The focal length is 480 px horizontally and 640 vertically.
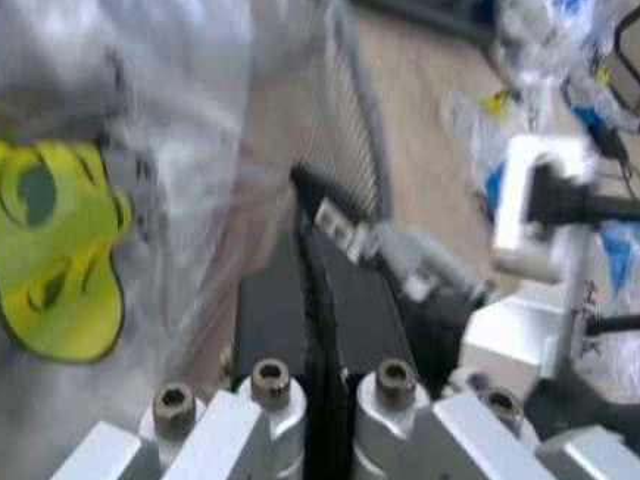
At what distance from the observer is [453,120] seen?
1.109 meters

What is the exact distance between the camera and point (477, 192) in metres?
1.049

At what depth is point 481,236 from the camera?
97.9 cm

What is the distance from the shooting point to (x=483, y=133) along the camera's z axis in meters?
1.088
